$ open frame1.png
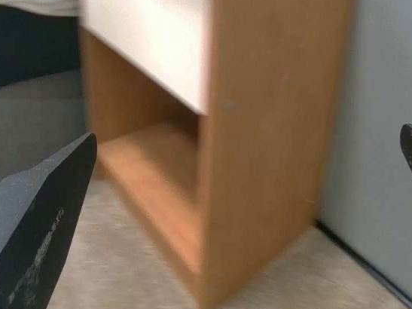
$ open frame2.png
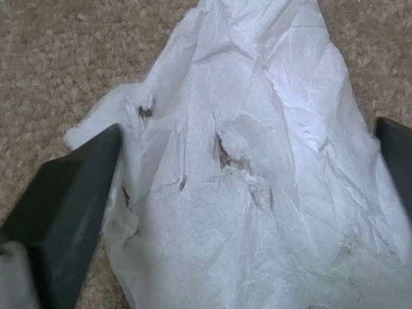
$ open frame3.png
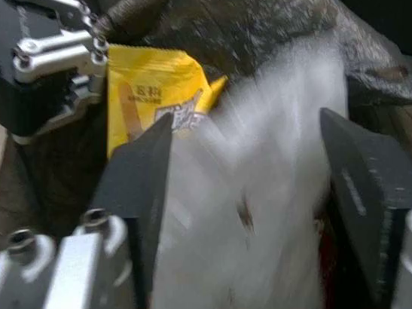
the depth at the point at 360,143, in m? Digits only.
0.103
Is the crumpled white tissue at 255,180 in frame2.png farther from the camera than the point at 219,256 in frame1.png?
nope
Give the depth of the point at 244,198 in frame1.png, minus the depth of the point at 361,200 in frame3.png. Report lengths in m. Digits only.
0.390
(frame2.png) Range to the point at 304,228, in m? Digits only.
0.116
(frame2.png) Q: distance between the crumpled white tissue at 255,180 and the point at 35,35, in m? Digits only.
0.095
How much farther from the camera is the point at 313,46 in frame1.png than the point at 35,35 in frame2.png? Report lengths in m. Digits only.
0.336
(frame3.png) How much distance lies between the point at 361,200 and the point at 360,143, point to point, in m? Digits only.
0.013
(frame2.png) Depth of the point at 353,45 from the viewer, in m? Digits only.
0.134
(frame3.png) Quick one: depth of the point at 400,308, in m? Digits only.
0.086
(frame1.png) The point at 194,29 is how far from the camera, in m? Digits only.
0.382
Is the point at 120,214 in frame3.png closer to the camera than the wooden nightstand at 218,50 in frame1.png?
yep
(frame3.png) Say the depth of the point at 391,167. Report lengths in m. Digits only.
0.094
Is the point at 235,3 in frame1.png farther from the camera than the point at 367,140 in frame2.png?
yep
